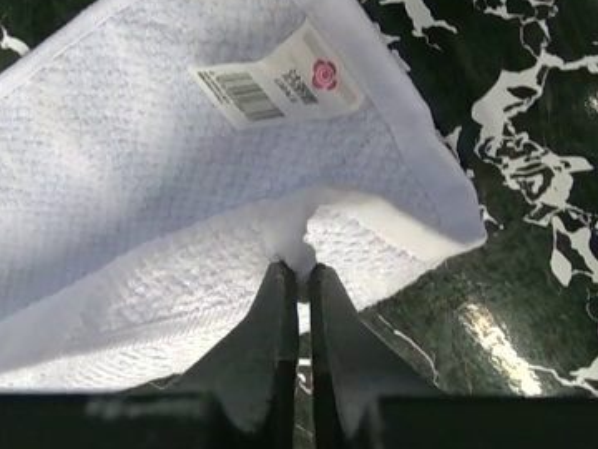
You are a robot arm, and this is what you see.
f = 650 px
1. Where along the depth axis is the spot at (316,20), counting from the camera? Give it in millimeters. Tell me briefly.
Relative to the camera, the spot at (316,20) sits at a depth of 184 millimeters.
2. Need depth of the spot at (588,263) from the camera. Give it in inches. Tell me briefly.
The distance from the camera to the spot at (588,263) is 8.7 inches.
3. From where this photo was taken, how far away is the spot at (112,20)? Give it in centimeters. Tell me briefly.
Looking through the camera, the spot at (112,20) is about 19.9 centimeters away.
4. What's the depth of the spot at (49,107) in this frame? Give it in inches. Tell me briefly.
From where the picture was taken, the spot at (49,107) is about 8.8 inches away.
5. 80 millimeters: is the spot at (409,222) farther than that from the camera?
yes
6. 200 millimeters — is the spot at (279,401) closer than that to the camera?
yes
